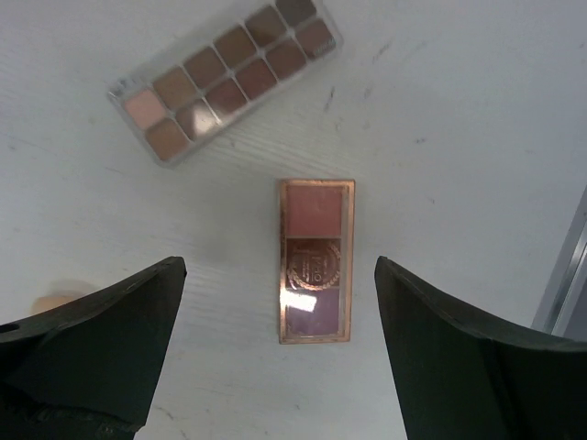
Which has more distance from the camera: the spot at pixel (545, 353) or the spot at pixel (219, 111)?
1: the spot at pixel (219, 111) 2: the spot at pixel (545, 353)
1: the spot at pixel (219, 111)
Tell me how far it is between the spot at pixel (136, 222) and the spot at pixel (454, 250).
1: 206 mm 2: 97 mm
1: 206 mm
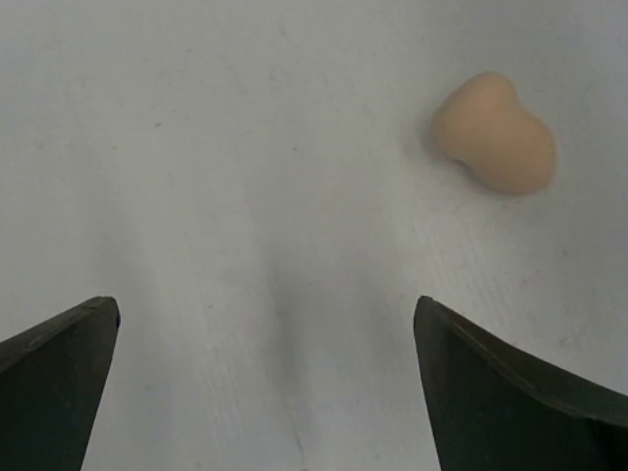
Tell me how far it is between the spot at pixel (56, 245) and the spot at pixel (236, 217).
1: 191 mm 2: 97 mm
2: 97 mm
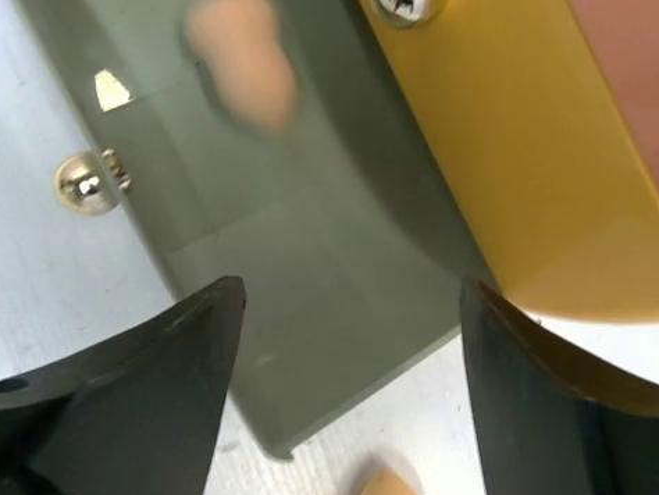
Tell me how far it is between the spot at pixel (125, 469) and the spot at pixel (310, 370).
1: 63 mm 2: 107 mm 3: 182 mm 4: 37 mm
2: 107 mm
